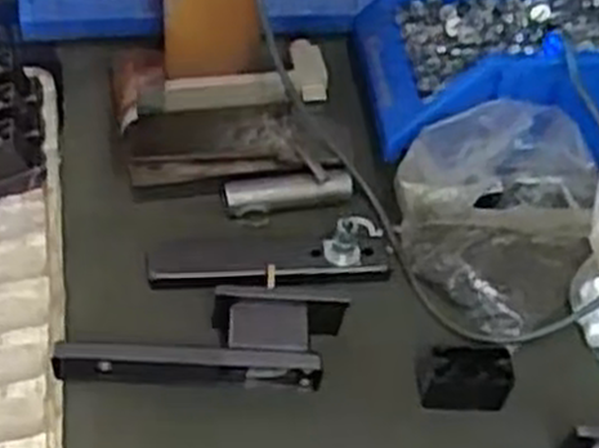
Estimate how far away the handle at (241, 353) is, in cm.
63.5
